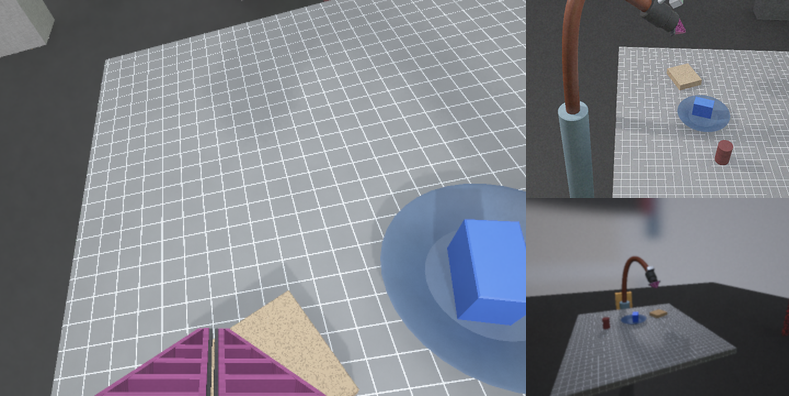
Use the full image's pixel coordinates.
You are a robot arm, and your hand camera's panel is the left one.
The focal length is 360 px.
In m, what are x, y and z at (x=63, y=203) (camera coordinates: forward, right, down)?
(1.342, -0.774, 0.019)

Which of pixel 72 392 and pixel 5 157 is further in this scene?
pixel 5 157

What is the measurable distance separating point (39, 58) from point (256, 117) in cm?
213.1

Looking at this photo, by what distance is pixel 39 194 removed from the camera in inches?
54.58

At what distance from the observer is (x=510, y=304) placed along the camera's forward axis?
25.0cm

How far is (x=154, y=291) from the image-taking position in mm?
336

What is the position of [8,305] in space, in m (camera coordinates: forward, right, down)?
(1.124, -0.836, 0.350)

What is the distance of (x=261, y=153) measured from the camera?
416 millimetres

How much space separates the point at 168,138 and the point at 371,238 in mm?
270

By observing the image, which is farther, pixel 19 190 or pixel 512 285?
pixel 19 190

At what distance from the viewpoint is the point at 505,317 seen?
0.887 ft

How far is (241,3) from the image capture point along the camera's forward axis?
1.971 metres

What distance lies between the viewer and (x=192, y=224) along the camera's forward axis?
1.227ft

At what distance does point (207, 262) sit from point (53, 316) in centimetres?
99.7

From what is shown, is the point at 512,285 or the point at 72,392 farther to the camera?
the point at 72,392

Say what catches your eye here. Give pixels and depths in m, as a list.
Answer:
- plate [485, 347]: 0.273 m
- block [491, 273]: 0.257 m
- box [294, 345]: 0.272 m

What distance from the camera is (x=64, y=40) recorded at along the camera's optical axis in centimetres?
206.3

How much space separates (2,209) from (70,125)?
1.559ft
